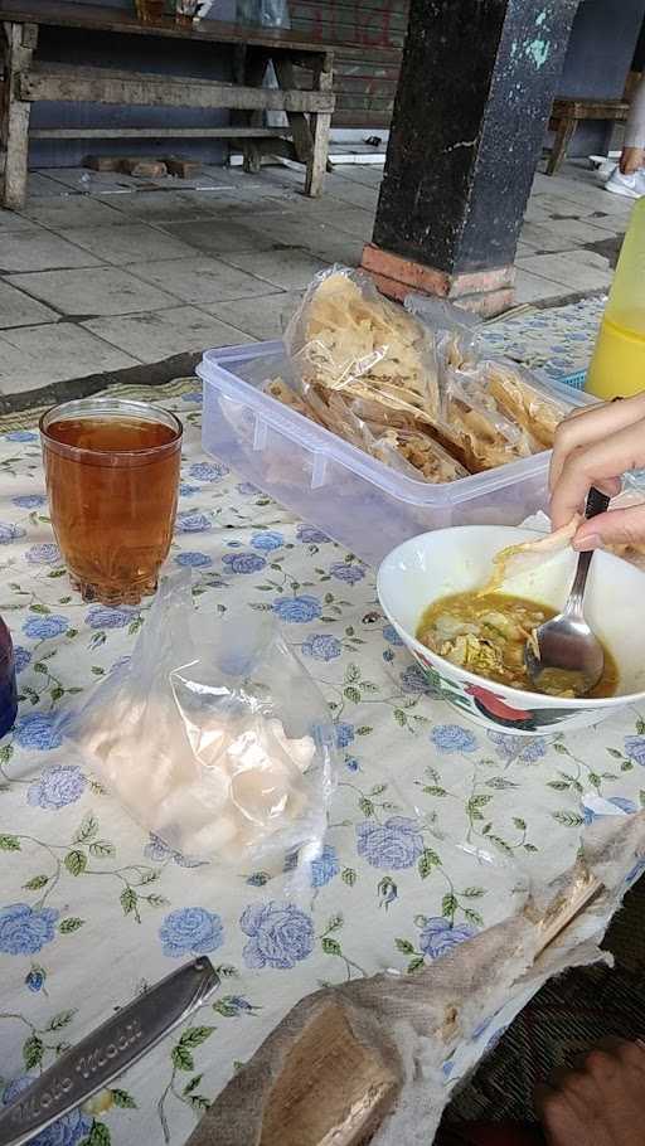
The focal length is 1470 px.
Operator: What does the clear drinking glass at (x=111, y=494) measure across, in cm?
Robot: Around 8.2 centimeters
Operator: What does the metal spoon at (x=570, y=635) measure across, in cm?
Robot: Around 4.0 centimeters
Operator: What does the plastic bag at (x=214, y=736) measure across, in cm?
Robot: Around 15.3 centimeters
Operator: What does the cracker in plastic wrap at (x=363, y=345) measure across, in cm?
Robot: Around 12.6 centimeters
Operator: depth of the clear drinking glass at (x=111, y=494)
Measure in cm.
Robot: Around 92.4 centimeters
